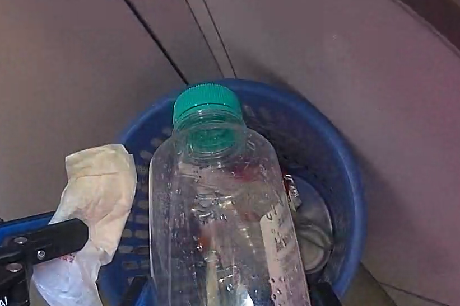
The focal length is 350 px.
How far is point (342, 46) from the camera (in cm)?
15.7
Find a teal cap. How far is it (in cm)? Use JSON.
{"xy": [208, 95], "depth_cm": 14.1}
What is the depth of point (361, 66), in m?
0.157
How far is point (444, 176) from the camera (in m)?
0.158
